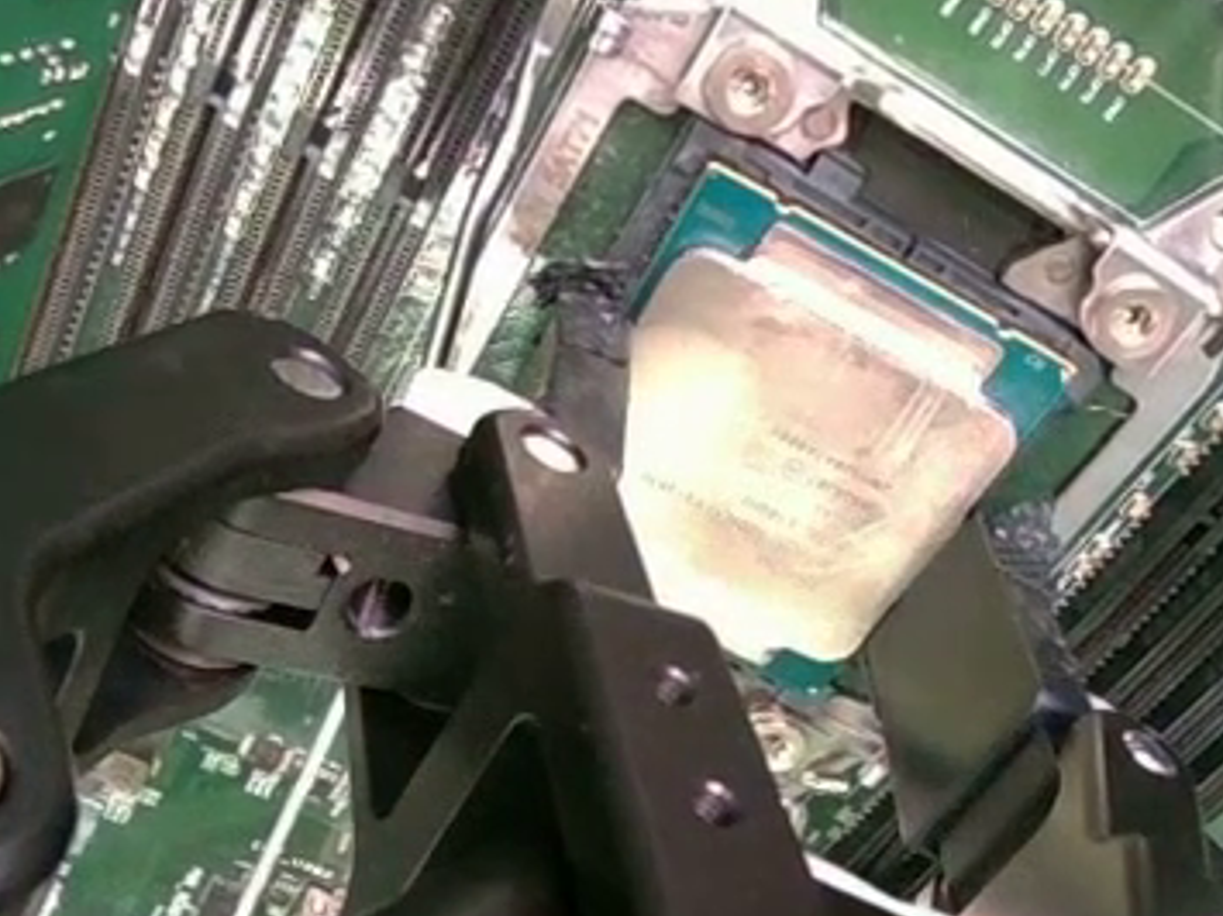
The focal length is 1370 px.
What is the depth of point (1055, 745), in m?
0.121
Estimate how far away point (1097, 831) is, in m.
0.105
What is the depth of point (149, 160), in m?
0.138
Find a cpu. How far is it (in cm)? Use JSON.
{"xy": [814, 421], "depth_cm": 14.6}
